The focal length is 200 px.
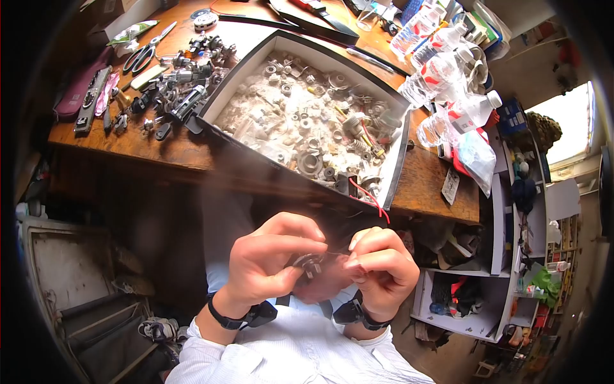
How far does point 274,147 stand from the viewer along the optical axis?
0.29m

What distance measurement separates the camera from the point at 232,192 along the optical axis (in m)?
0.51

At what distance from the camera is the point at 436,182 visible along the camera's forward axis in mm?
413

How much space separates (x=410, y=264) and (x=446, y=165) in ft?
1.33

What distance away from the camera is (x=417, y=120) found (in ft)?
1.40

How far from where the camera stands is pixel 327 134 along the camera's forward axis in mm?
334

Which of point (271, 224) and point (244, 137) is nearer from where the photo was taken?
point (271, 224)

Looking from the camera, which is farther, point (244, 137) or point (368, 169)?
point (368, 169)

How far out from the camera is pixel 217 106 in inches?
10.39

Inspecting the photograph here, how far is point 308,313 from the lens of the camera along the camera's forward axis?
0.38 meters

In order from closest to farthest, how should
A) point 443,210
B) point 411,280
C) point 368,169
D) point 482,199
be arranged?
point 411,280
point 368,169
point 443,210
point 482,199

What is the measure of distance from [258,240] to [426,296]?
1590 millimetres

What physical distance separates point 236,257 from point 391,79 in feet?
1.70

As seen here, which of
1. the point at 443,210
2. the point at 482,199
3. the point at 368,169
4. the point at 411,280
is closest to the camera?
the point at 411,280

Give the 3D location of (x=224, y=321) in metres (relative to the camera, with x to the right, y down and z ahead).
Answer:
(-0.134, 0.194, 0.226)

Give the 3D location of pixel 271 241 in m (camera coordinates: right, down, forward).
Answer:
(-0.040, 0.044, 0.173)

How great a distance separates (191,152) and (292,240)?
0.745ft

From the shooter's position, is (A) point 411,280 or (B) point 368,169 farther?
(B) point 368,169

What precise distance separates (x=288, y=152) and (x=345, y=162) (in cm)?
10.1

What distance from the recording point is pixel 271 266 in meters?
0.21

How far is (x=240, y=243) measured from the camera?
183 mm

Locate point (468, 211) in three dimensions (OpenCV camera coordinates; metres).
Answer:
(0.455, 0.057, 0.452)

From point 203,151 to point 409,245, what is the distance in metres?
1.29
